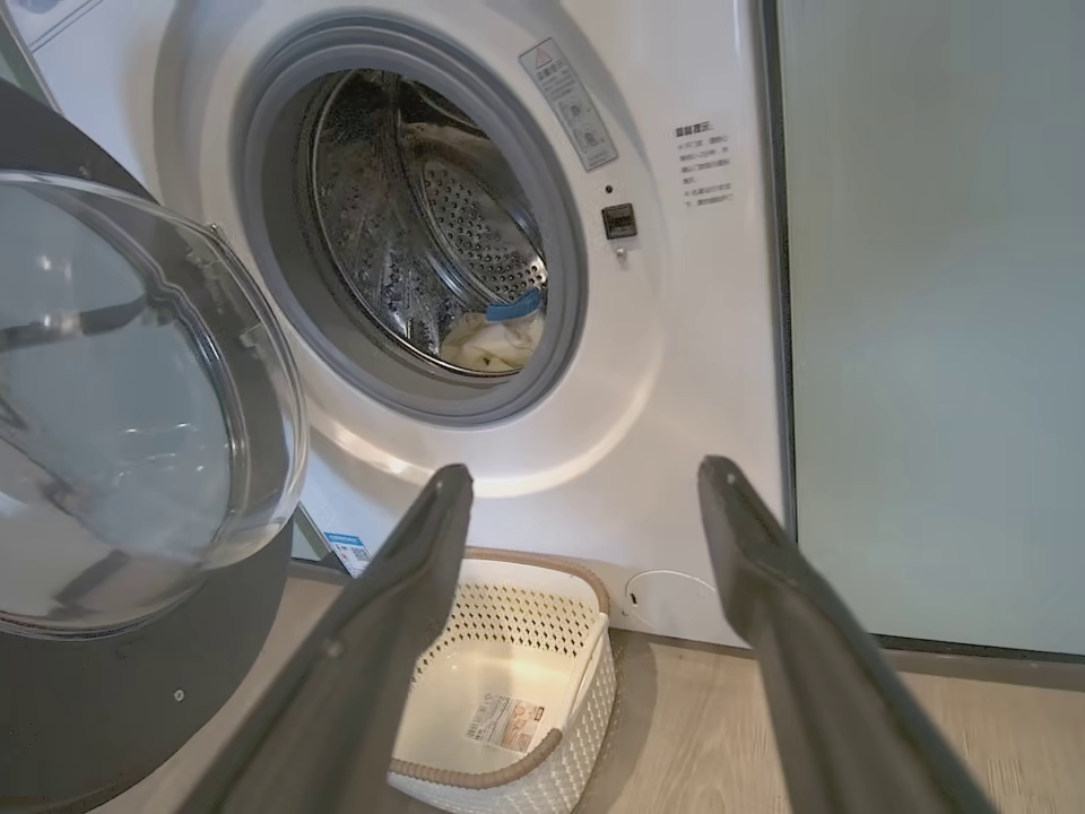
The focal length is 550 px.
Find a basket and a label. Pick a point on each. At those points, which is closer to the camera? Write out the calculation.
Basket: pixel (511, 696), depth ≈ 61.8 cm
Label: pixel (546, 63), depth ≈ 33.6 cm
Compare the depths: 33.6 < 61.8
Closer: label
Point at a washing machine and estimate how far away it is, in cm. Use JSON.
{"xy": [470, 167], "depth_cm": 70.9}
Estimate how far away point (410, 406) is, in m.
0.553
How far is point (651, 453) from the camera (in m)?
0.466
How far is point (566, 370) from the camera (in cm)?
47.1
